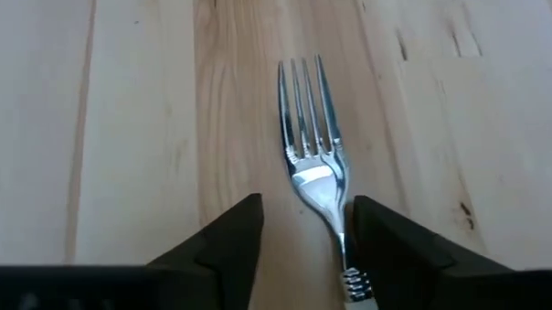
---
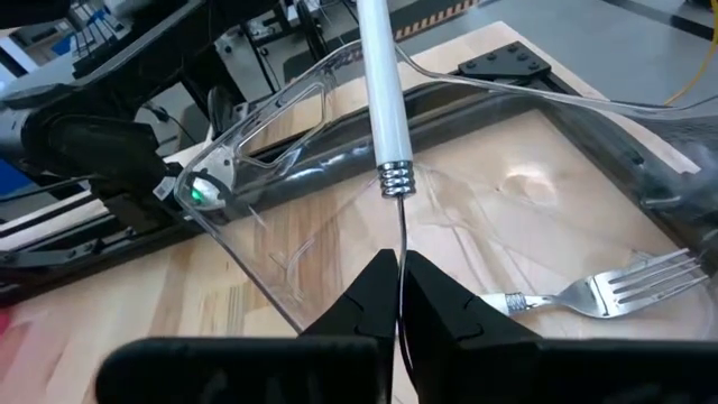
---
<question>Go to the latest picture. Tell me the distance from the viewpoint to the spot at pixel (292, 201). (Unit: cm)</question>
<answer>34.1 cm</answer>
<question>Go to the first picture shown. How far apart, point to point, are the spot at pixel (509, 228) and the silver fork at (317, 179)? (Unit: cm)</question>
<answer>6.8 cm</answer>
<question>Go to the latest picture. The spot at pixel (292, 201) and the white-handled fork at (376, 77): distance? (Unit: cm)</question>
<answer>24.5 cm</answer>
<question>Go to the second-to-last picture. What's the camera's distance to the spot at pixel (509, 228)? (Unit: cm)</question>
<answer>10.0 cm</answer>
